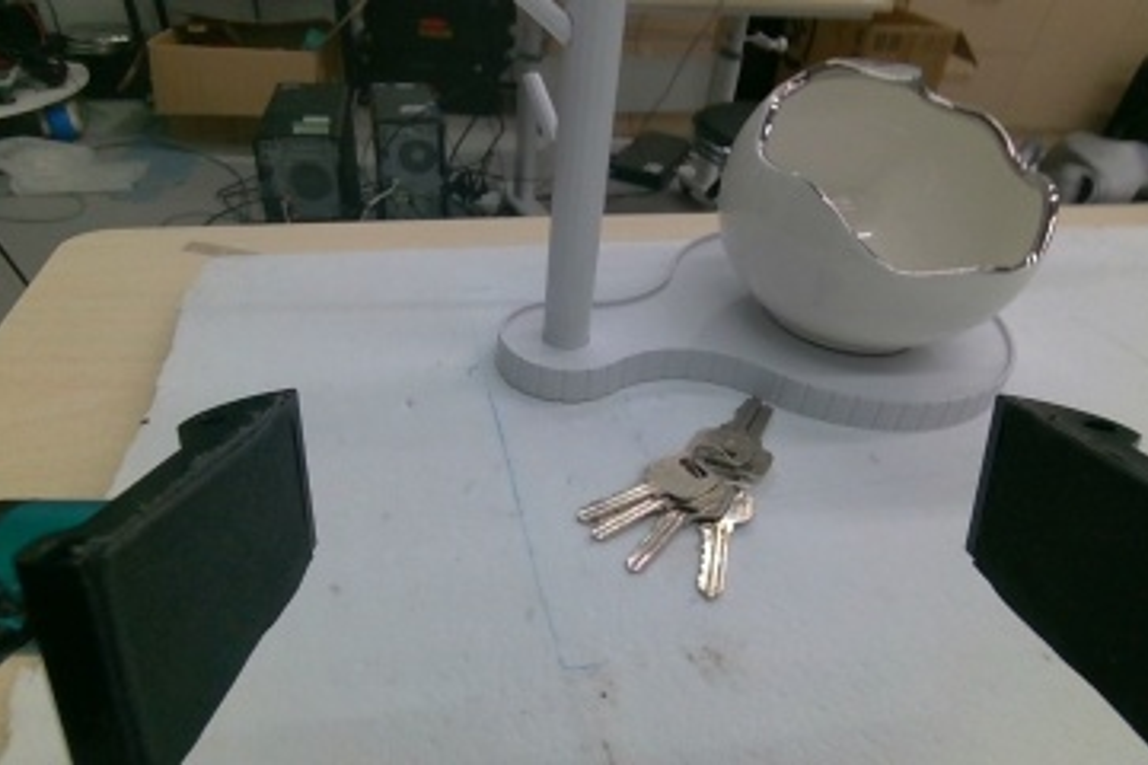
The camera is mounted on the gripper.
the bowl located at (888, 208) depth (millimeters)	343
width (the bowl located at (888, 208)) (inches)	5.0
